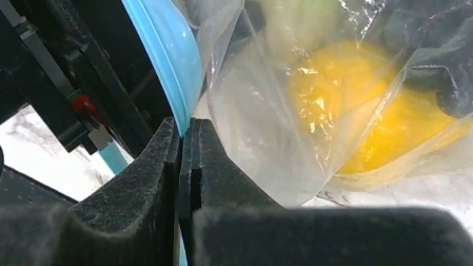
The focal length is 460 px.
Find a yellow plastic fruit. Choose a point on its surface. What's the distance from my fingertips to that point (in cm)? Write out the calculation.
Where the fingertips would meet: pixel (187, 127), depth ≈ 14.9 cm
Yellow plastic fruit: pixel (383, 122), depth ≈ 22.2 cm
Ahead = object depth − fingertip depth = 22.2 − 14.9 = 7.3 cm
Right of the fingertips ≈ 9.2 cm
Down from the fingertips ≈ 0.7 cm
Distance = √(ahead² + right² + down²) = √(7.3² + 9.2² + 0.7²) = 11.8 cm
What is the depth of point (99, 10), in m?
0.152
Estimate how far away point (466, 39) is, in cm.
20.9
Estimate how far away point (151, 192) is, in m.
0.086
